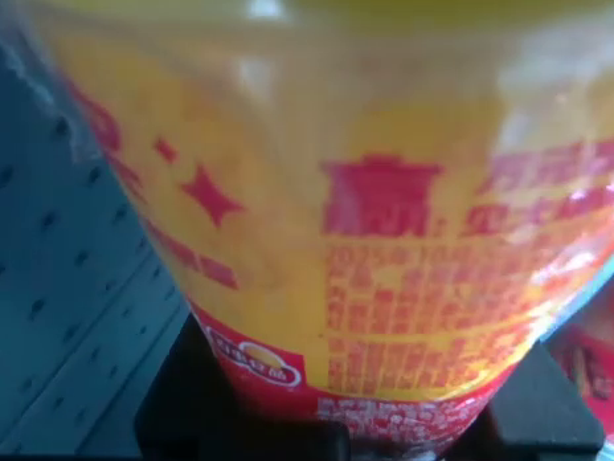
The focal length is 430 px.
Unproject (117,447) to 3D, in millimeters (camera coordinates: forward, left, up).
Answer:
(216, 96, -110)

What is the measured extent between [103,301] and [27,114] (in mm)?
93

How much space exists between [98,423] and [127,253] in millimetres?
93

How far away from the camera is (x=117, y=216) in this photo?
19.1 cm

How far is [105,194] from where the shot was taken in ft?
0.593

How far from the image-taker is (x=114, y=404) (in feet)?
0.745

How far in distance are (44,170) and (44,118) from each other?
0.018m

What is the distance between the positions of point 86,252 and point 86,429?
0.323ft

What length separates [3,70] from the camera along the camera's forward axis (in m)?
0.129

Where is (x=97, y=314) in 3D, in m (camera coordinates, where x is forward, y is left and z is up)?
(0.199, 0.097, -0.039)

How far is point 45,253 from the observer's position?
16.3 centimetres

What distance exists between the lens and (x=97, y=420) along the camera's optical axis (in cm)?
22.0

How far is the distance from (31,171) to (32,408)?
0.104 meters

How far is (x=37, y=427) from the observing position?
18.7 centimetres

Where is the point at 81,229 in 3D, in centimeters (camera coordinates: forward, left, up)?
(17.5, 9.1, 0.0)

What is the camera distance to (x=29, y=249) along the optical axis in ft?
0.515

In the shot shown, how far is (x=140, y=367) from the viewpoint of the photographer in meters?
0.242
